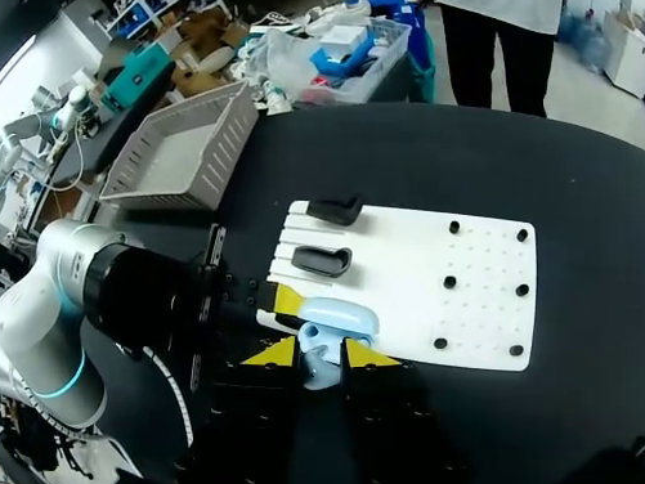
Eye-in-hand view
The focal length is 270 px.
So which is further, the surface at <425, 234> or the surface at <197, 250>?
the surface at <197, 250>
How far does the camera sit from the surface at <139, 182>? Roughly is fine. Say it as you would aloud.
five hundred thirty-seven millimetres
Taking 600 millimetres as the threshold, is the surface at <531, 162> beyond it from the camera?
no
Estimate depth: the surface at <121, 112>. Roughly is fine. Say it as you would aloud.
nine hundred thirty-one millimetres
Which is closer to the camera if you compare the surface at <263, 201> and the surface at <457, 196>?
the surface at <457, 196>
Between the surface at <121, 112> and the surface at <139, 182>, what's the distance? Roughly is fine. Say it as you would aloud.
eight hundred ten millimetres
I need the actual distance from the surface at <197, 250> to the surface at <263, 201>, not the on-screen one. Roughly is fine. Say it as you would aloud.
one hundred twenty-seven millimetres
